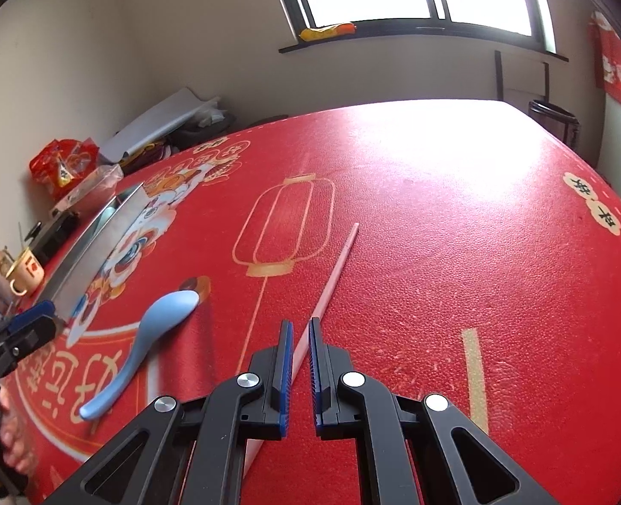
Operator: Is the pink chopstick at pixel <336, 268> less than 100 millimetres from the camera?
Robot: Nope.
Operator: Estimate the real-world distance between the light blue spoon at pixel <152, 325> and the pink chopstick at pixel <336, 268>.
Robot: 143 millimetres.
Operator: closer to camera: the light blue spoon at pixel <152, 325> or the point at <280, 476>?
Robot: The point at <280, 476>.
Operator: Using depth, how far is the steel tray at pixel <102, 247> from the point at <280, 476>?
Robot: 376 millimetres.
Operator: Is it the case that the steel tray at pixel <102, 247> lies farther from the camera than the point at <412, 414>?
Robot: Yep.
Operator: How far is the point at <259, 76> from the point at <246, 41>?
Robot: 202 millimetres.
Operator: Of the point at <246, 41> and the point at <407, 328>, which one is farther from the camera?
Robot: The point at <246, 41>.
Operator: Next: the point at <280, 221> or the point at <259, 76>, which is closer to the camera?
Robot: The point at <280, 221>.
